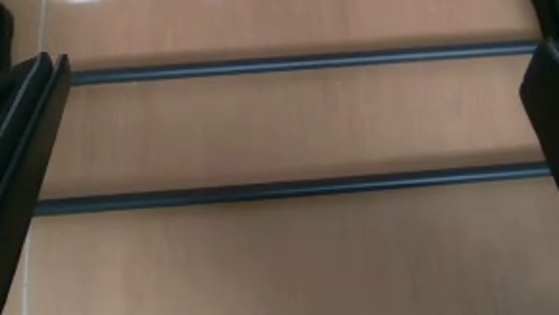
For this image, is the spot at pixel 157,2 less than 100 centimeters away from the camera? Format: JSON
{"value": true}
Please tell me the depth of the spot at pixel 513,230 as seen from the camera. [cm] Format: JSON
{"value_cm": 77.8}
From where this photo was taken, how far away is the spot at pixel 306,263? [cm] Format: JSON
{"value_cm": 75.3}
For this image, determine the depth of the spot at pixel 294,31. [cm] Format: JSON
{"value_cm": 84.8}
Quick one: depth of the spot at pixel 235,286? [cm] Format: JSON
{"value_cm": 73.9}
